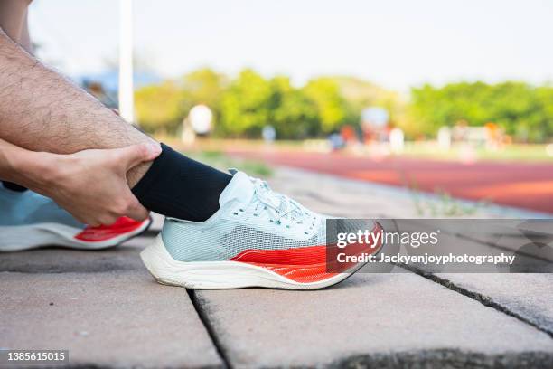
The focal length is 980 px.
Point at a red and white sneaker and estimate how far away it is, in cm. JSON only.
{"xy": [251, 244], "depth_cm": 121.2}
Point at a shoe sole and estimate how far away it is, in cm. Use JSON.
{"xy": [223, 272], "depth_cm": 121.1}
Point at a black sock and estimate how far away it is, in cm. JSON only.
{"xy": [181, 187], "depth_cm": 118.9}
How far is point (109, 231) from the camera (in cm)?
146.6
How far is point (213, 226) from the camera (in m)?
1.207
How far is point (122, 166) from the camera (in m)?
1.145
